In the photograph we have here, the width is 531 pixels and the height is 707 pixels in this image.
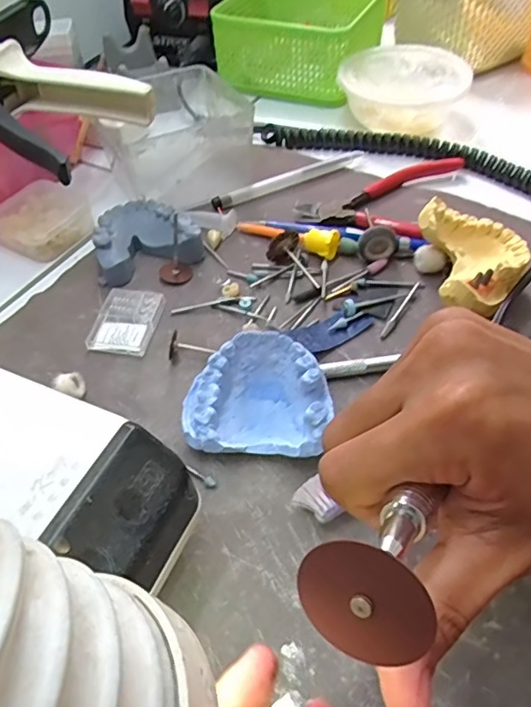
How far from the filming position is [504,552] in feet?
0.526

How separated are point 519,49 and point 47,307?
19.24 inches

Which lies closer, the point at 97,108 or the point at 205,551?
the point at 205,551

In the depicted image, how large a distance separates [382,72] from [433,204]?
8.03 inches

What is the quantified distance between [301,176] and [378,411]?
284 mm

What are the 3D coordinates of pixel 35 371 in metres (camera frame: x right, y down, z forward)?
(-0.127, 0.010, 0.308)

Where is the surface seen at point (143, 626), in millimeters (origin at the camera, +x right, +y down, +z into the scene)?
(-23, 51, 104)

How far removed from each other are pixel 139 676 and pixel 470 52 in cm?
56.5

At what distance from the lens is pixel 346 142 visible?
446 millimetres

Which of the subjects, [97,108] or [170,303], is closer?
[170,303]

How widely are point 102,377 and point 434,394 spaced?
0.657 feet

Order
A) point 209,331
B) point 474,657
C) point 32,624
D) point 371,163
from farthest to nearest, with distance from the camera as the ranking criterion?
point 371,163
point 209,331
point 474,657
point 32,624

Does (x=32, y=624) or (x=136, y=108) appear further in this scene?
(x=136, y=108)

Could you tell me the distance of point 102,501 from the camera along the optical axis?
0.188m

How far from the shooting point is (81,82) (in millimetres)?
367

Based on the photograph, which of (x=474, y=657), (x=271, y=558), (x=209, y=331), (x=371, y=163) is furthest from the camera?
(x=371, y=163)

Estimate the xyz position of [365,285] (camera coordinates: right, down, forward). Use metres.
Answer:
(0.061, -0.042, 0.342)

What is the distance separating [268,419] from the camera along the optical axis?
27.3 centimetres

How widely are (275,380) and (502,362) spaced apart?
0.130 meters

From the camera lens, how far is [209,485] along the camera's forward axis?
25.8cm

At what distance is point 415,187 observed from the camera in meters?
0.408

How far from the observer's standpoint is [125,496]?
0.193 m

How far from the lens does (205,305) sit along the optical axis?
1.109 ft
